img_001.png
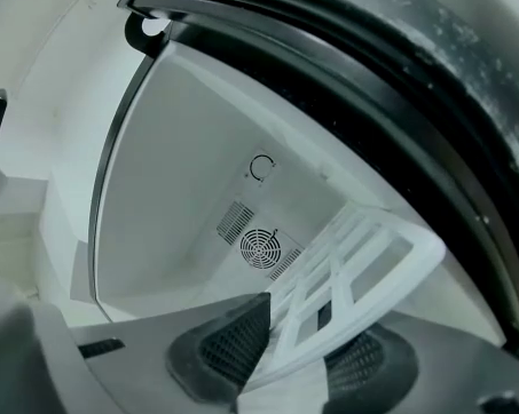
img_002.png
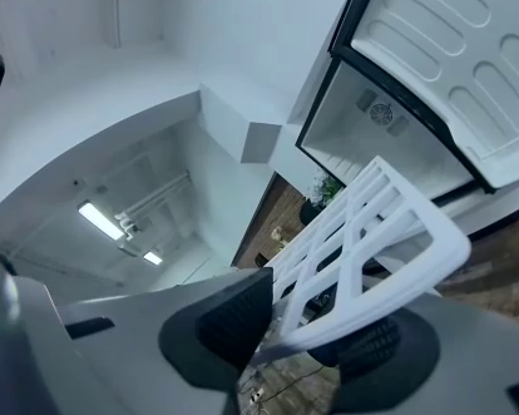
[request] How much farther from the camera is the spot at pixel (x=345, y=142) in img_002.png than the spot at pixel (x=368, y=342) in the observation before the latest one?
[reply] 60.8 cm.
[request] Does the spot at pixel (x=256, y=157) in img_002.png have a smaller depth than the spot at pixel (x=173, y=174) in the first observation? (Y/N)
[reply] N.
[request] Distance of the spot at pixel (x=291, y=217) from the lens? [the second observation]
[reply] 196.8 cm.
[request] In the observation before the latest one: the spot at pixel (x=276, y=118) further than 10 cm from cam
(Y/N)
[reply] N.
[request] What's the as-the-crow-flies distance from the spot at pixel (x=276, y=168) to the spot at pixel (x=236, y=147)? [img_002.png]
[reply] 32.5 cm.
